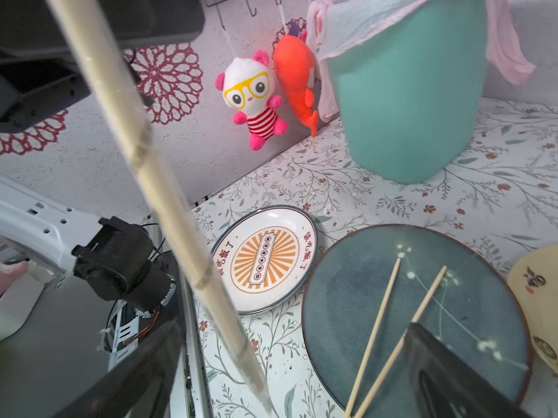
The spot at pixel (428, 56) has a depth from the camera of 25.7 cm.
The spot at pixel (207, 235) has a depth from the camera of 50.8 cm.
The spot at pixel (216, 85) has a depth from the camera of 54.9 cm.
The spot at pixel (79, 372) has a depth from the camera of 38.7 cm.
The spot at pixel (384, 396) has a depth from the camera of 21.1 cm.
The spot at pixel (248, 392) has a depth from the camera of 27.4 cm.
